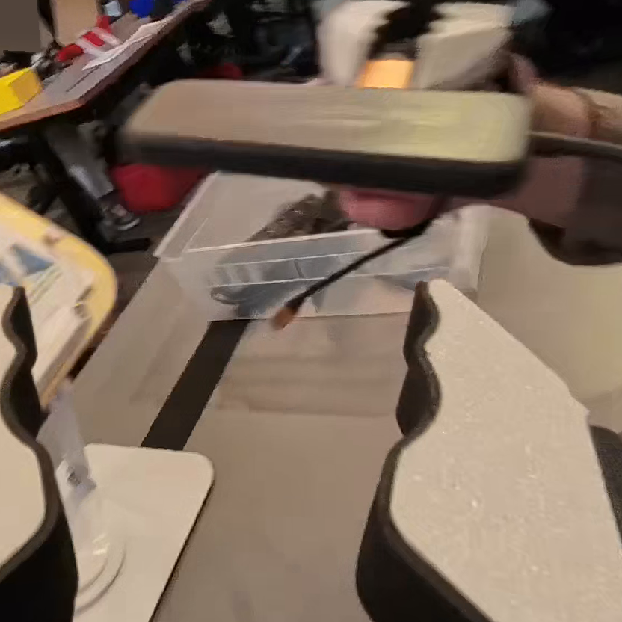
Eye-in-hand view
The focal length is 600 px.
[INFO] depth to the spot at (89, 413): 23 in
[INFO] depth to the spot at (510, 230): 25 in
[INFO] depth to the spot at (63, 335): 15 in
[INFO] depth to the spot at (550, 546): 3 in
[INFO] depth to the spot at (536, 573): 3 in
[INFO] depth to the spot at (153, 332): 26 in
